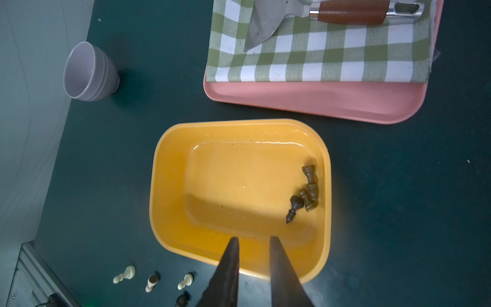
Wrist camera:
<question>Would the horizontal pixel coordinate of the centre be larger than that of the cream-white pawn at (130, 271)?</question>
<answer>yes</answer>
<question>Sweeping a vertical line from the image's left edge toward its right, would it reach the black pawn at (297, 201) before the cream-white pawn at (130, 271)?</question>
<answer>no</answer>
<question>With view-space z negative in front of the camera, would the black pawn at (297, 201) or the cream-white pawn at (130, 271) have a z of smaller magnitude? Answer the cream-white pawn at (130, 271) or the black pawn at (297, 201).</question>
<answer>the black pawn</answer>
